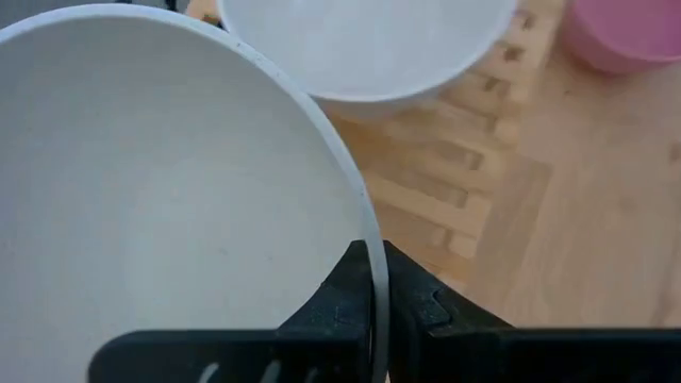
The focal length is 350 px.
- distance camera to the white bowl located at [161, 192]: 13.6 centimetres
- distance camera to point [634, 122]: 37.6 centimetres
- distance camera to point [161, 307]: 14.1 centimetres
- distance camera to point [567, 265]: 35.8 centimetres
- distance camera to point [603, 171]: 37.0 centimetres
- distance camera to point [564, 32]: 38.8 centimetres
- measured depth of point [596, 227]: 36.2 centimetres
